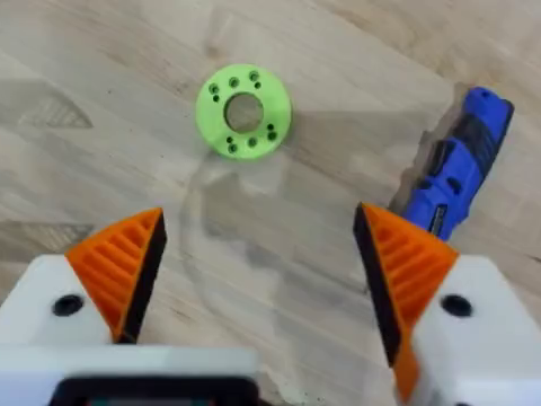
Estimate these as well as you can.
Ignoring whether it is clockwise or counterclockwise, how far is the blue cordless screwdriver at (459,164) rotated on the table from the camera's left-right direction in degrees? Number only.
64

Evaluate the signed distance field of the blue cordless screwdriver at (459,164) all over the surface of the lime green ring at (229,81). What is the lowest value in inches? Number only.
5.0

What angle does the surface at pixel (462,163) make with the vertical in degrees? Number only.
75

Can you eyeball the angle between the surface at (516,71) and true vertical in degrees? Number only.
90

